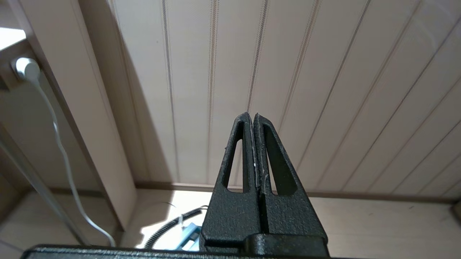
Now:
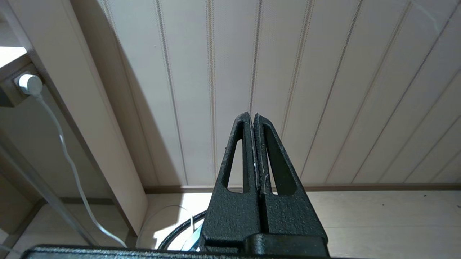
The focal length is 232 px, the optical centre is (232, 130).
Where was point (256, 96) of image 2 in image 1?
[255, 98]
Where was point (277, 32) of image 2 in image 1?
[280, 36]
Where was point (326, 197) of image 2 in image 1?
[317, 203]
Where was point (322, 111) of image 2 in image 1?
[318, 117]
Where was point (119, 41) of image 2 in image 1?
[121, 33]
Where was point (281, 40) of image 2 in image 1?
[283, 44]
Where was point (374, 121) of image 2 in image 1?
[368, 131]
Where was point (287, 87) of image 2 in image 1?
[285, 91]
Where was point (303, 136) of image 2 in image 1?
[298, 141]
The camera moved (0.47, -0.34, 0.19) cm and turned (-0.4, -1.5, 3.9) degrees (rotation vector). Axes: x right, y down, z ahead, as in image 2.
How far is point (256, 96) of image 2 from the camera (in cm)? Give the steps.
In image 1: (255, 98)
Lens distortion: small
Without the rotation = (255, 98) rotated by (0.4, 1.5, -3.9) degrees = (259, 95)
Shift in x = 259 − 256 = 3 px, too small to triangulate
Estimated depth ≈ 53.2 cm
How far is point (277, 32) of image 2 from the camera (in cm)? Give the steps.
In image 1: (280, 36)
Lens distortion: small
Without the rotation = (280, 36) rotated by (0.4, 1.5, -3.9) degrees = (280, 30)
Shift in x = 280 − 277 = 3 px, too small to triangulate
Estimated depth ≈ 43.3 cm
